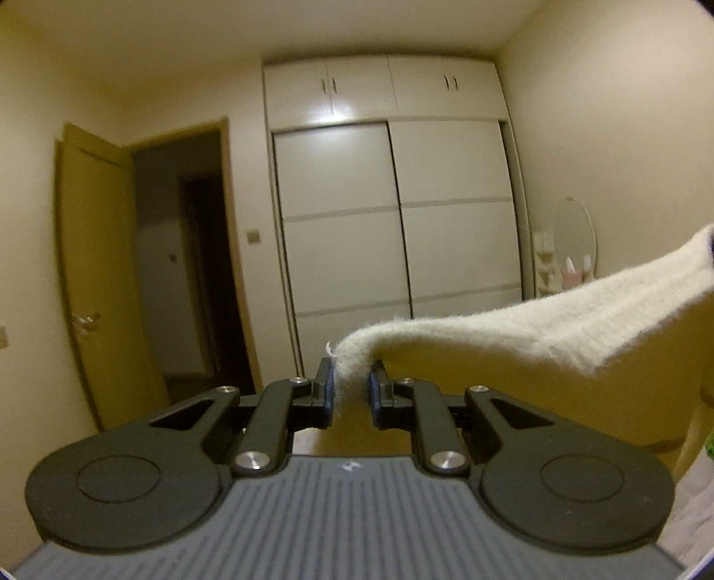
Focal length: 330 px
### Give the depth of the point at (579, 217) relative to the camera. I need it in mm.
1508

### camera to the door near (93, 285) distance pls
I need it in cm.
138.6

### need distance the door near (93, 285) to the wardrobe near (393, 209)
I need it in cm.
181.9

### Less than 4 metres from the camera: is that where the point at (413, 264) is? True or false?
True

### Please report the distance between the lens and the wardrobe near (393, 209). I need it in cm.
202.2

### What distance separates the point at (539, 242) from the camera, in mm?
1890

